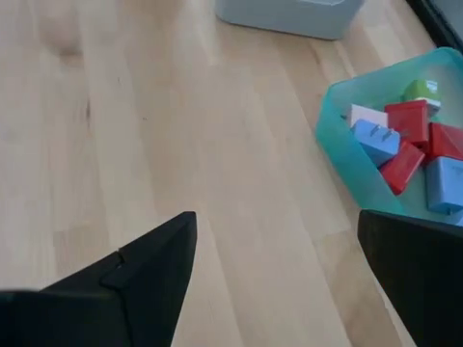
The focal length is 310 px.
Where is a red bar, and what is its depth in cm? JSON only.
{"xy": [398, 170], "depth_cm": 30.7}
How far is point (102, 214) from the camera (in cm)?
29.8
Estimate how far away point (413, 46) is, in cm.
44.8
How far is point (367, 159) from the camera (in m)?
0.284
